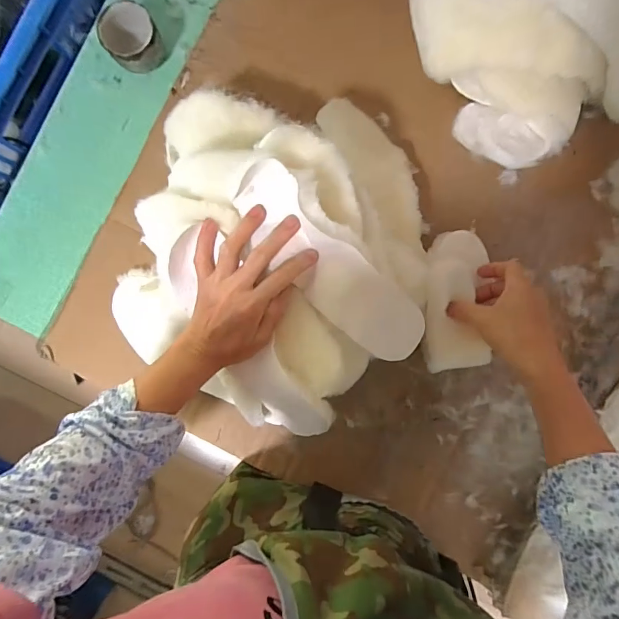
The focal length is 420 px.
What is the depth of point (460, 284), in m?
0.447
